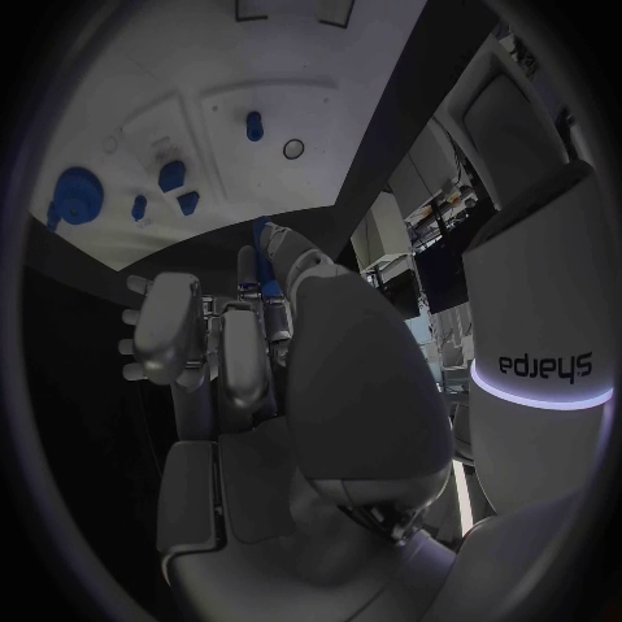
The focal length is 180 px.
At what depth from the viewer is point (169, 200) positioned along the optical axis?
138 mm

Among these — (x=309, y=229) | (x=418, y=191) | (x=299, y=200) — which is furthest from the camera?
(x=418, y=191)

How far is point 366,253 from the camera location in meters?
1.39

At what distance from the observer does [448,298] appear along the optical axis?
2.724 ft

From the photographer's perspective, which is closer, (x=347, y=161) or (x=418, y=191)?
(x=347, y=161)

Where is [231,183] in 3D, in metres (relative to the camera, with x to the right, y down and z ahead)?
(-0.087, -0.114, 0.162)

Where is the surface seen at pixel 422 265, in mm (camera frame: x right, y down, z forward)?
(734, -239, 999)

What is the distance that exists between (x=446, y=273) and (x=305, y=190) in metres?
1.01

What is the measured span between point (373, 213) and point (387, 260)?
0.38m

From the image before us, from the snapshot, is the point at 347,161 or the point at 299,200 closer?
the point at 347,161

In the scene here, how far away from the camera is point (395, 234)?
4.297 ft

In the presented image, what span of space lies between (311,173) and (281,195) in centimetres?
4.6

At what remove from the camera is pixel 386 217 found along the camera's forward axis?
4.179ft

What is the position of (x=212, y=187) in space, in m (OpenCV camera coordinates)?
(-0.108, -0.109, 0.155)

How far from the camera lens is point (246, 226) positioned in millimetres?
245

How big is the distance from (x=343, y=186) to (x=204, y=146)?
0.19m

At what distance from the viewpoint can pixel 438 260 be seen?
2.870ft

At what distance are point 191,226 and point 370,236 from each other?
4.389 ft

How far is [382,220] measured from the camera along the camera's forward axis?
1248 mm

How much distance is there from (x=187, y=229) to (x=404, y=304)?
5.052 ft

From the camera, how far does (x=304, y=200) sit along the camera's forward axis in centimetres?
23.5

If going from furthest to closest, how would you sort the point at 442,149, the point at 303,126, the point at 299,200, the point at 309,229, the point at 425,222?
the point at 425,222, the point at 442,149, the point at 309,229, the point at 299,200, the point at 303,126

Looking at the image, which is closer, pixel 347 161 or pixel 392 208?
pixel 347 161
